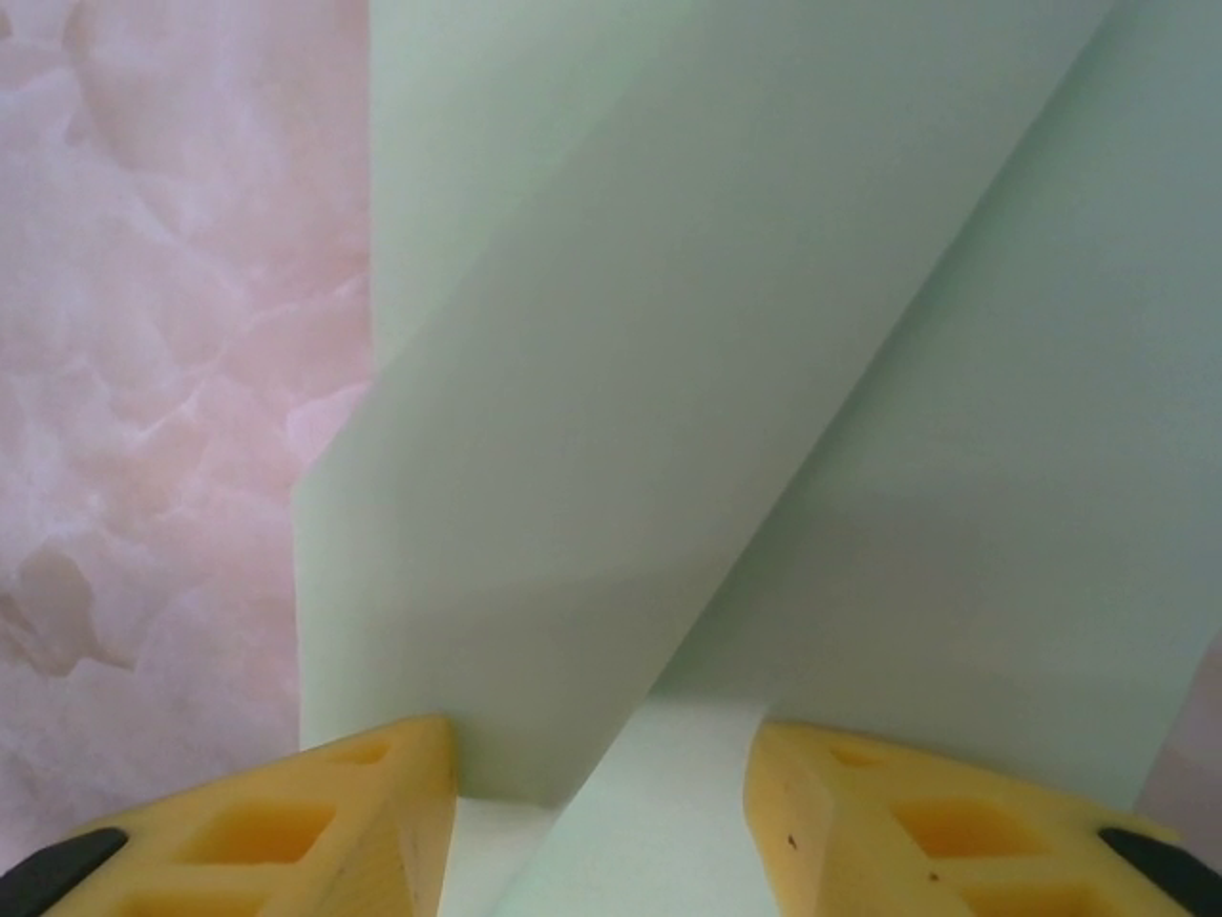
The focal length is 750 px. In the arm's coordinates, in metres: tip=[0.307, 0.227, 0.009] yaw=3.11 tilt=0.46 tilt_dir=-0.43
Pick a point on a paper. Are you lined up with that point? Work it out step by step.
Paper: pixel (982, 581)
Spot straight below the gripper: (624, 740)
Gap right in the picture ≈ 0.037 m
Gap up in the picture ≈ 0.028 m
Picture right, in the arm's axes = (cos(yaw), sin(yaw)) = (cos(3.11), sin(3.11)) = (-1.000, 0.032)
Picture up, in the arm's axes = (-sin(yaw), cos(yaw)) = (-0.032, -1.000)
Move = gap right × picture right + gap up × picture up = 0.037 × (-1.000, 0.032) + 0.028 × (-0.032, -1.000) = (-0.038, -0.027) m
Target = tip + move = (0.307, 0.227) + (-0.038, -0.027) = (0.269, 0.200) m
Distance to move = √((-0.038)² + (-0.027)²) = 0.047 m
Lined up (within 0.02 m)? 0.047 ≥ 0.02, so no
